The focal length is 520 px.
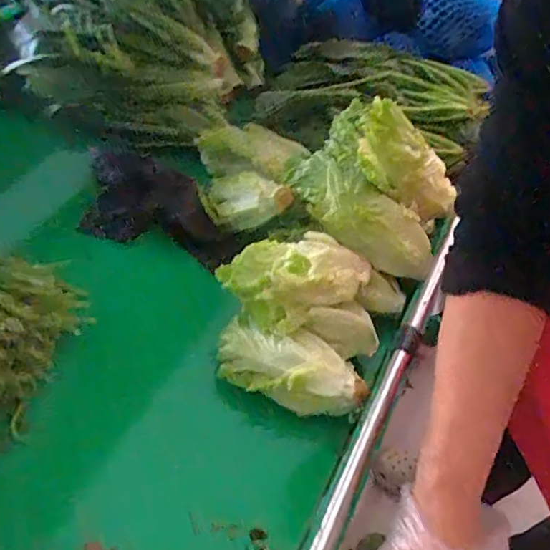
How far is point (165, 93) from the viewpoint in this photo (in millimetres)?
759

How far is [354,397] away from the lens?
1.645ft

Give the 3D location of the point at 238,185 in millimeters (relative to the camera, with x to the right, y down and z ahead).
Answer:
(-46, -115, 676)

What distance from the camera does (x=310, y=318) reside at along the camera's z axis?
532 millimetres

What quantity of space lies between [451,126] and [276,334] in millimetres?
399

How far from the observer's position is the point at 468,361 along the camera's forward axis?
36.0 cm

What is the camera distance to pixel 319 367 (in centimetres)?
51.5

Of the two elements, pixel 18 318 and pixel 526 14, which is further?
pixel 18 318

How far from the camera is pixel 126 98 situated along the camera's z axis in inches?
29.59

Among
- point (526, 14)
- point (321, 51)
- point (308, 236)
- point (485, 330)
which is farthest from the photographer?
point (321, 51)

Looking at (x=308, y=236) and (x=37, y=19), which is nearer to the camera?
(x=308, y=236)

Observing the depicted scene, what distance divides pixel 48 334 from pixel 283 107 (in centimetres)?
41.5

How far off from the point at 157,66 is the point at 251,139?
0.176 metres

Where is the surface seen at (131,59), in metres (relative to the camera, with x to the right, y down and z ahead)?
(-0.204, -0.307, 0.748)

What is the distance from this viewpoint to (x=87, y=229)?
0.664m

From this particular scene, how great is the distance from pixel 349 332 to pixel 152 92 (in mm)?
458

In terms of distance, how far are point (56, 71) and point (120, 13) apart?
123mm

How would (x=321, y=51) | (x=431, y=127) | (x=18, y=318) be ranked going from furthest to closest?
(x=321, y=51) → (x=431, y=127) → (x=18, y=318)

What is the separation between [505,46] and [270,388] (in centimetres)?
35.6

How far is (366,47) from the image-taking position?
802 millimetres

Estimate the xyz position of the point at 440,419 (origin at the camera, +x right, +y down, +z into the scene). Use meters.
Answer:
(0.115, 0.100, 0.357)

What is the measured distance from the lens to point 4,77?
2.479 feet

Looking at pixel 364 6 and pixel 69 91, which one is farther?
pixel 364 6
